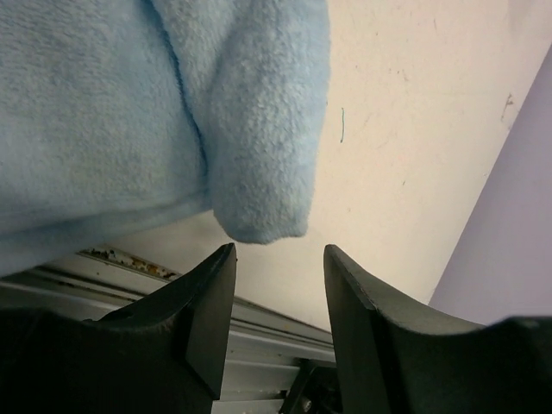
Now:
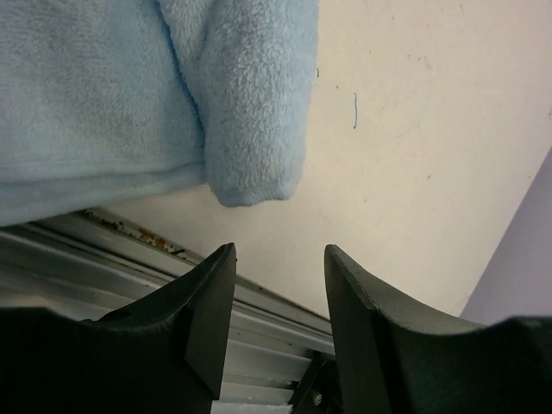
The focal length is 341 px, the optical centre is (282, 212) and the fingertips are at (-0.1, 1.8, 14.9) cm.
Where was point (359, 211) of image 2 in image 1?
[343, 221]
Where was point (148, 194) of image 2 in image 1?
[149, 227]
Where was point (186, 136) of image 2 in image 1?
[191, 167]
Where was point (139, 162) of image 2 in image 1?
[145, 199]
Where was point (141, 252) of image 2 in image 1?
[131, 279]
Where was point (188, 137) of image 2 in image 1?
[192, 167]
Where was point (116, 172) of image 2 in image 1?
[119, 211]
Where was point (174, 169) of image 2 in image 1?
[179, 201]
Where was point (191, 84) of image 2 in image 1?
[198, 115]
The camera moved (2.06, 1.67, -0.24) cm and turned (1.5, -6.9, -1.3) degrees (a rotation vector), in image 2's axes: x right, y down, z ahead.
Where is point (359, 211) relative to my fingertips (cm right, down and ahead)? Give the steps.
In image 1: (343, 221)
Lens distortion: small
Without the rotation = (343, 221) rotated by (-1.5, 6.9, 1.3) degrees = (386, 232)
Disparity in x = 386 - 359 = 27 px
Pixels from centre = 386 - 282 = 104 px
Depth = (focal length × move right - pixels from centre × move ahead) / disparity = (341 × 2.06 - 104 × (-0.24)) / 27 = (702.46 - (-24.96)) / 27 = 727.42 / 27 = 26.9 cm
Right of the camera = (x - centre x) × depth / focal length = (359 - 282) × 26.9 / 341 = 6.1 cm
Down from the camera = (y - centre y) × depth / focal length = (211 - 212) × 26.9 / 341 = -0.1 cm
From the fingertips = (right, down, depth) - fingertips = (6.1, -0.1, 26.9) - (-0.1, 1.8, 14.9) = (6.2, -1.9, 12.0) cm
Between the fingers? no
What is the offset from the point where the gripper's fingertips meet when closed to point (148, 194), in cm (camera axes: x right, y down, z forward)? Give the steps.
In image 1: (149, 227)
Lens distortion: small
Without the rotation = (149, 227) rotated by (-1.5, 6.9, 1.3) degrees = (194, 233)
Disparity in x = 194 - 148 = 46 px
Pixels from centre = 194 - 282 = -88 px
Depth = (focal length × move right - pixels from centre × move ahead) / disparity = (341 × 2.06 - (-88) × (-0.24)) / 46 = (702.46 - 21.12) / 46 = 681.34 / 46 = 14.8 cm
Right of the camera = (x - centre x) × depth / focal length = (148 - 282) × 14.8 / 341 = -5.8 cm
Down from the camera = (y - centre y) × depth / focal length = (194 - 212) × 14.8 / 341 = -0.8 cm
From the fingertips = (right, down, depth) - fingertips = (-5.8, -0.8, 14.8) - (-0.1, 1.8, 14.9) = (-5.7, -2.6, -0.1) cm
Between the fingers? no
